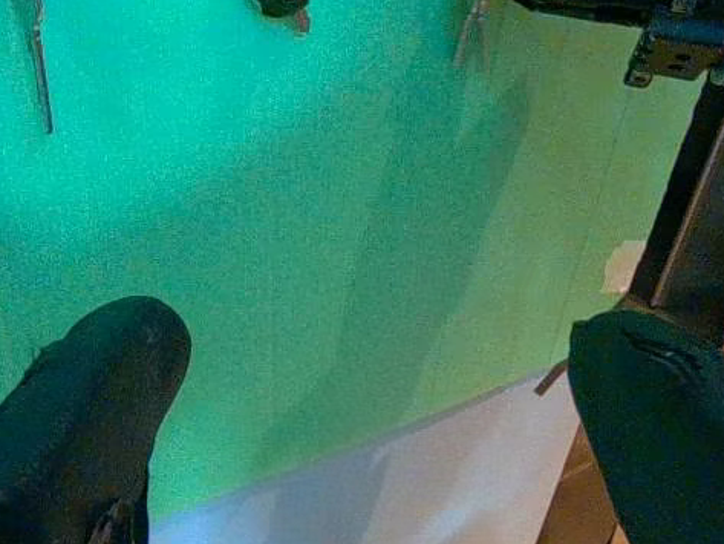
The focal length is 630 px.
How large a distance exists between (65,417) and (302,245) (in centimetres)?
24.5

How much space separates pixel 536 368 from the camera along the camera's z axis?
499mm

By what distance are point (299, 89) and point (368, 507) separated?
1.049ft

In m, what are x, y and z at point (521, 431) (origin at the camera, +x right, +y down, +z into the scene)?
(0.135, 0.136, 0.537)

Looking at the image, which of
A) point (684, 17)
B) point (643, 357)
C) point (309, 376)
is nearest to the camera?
point (643, 357)

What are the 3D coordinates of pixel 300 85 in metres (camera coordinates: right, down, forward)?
(-0.026, -0.079, 0.266)

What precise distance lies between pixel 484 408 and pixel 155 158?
334 mm

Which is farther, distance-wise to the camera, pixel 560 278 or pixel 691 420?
pixel 560 278

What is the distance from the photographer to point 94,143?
0.737 feet

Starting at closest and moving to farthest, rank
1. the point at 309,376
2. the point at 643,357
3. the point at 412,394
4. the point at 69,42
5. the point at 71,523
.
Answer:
the point at 71,523 → the point at 643,357 → the point at 69,42 → the point at 309,376 → the point at 412,394

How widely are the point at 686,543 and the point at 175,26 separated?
0.22 m

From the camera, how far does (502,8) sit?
0.31 meters

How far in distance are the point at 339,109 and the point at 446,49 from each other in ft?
0.20

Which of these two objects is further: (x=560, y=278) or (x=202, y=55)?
(x=560, y=278)

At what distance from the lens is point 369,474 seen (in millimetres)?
439

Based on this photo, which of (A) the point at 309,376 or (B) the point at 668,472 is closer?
(B) the point at 668,472

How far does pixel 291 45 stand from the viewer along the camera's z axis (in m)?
0.25

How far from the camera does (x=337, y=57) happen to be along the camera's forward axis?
0.885 feet

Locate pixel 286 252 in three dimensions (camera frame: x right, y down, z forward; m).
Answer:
(-0.037, -0.010, 0.304)

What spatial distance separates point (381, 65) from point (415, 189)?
0.07 m

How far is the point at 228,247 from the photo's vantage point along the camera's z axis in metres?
0.28

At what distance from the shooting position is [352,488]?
437mm

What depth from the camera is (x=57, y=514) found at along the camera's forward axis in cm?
6.0
